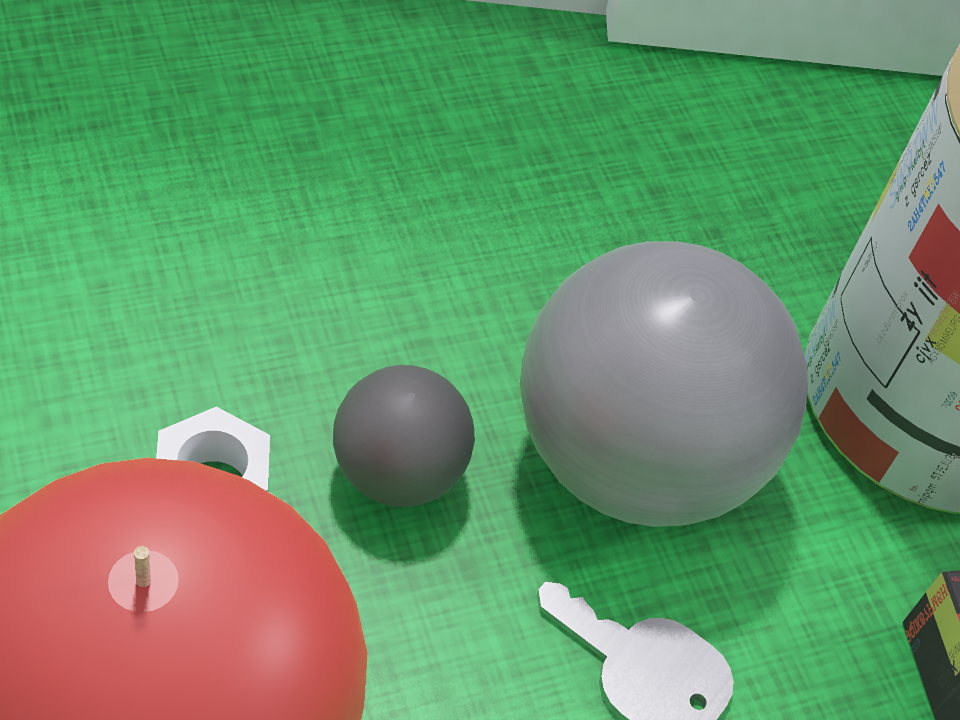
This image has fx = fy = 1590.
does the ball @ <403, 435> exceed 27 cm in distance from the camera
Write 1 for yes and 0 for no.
1
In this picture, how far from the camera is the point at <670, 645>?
36.7 cm.
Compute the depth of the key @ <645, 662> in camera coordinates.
36.4 cm.
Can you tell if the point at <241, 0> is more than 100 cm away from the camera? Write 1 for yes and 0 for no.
0
